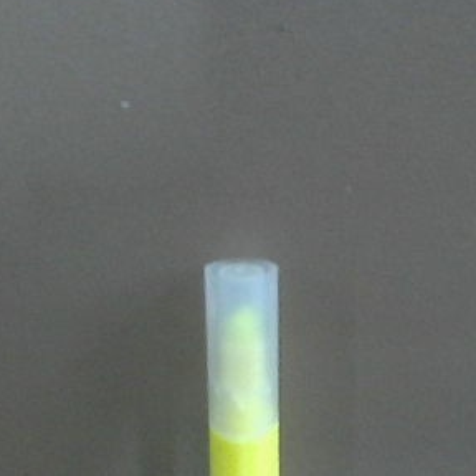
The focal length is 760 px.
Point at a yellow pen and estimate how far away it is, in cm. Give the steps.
Location: (240, 286)
Edges: (210, 436), (278, 436)
Apparent size = 278 - 210 = 68 px
Physical size ≈ 1.5 cm
Depth = focal length * physical size / apparent size = 760 * 1.5 / 68 = 16.8 cm
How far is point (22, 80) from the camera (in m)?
0.161
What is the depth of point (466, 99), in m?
0.162
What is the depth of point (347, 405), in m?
0.176
